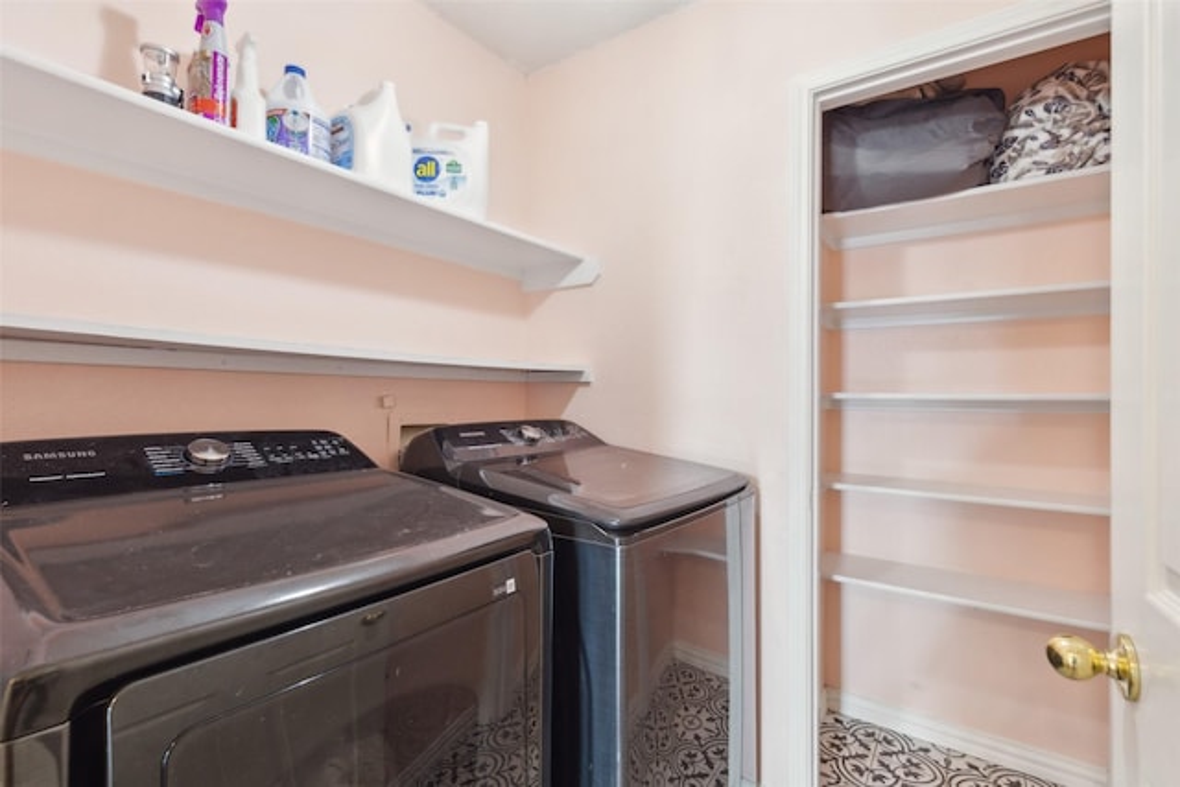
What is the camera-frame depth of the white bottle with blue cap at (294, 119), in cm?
127.2
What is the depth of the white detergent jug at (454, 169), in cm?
158.7
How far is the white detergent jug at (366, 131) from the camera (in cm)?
139.3
